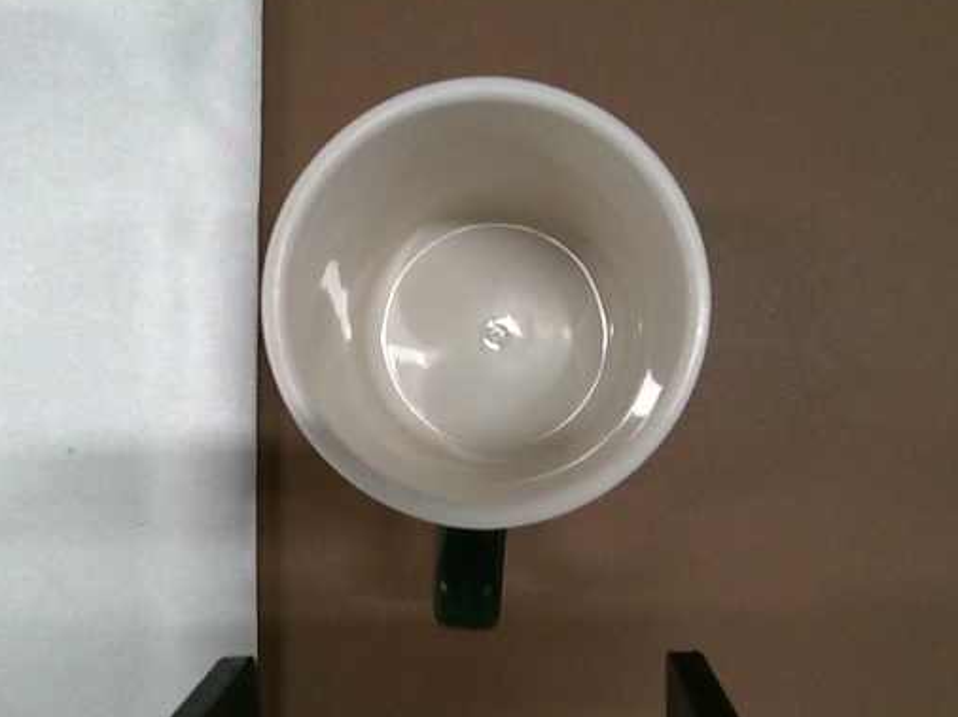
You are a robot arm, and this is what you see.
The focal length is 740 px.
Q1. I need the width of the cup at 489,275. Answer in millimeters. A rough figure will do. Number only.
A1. 96

